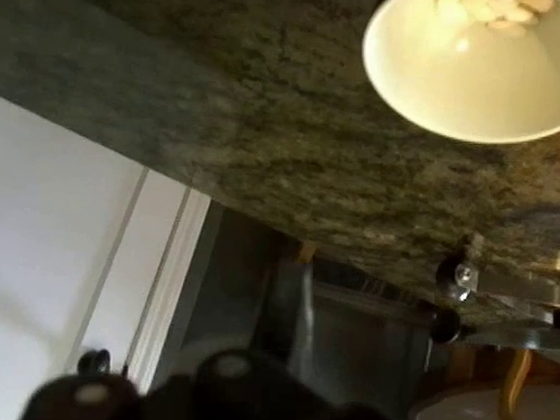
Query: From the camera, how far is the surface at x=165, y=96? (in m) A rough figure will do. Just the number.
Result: 0.6
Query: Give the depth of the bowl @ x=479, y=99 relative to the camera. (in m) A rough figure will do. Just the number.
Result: 0.4
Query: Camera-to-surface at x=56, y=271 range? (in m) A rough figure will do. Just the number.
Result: 1.8
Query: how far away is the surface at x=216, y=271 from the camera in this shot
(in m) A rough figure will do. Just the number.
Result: 1.9
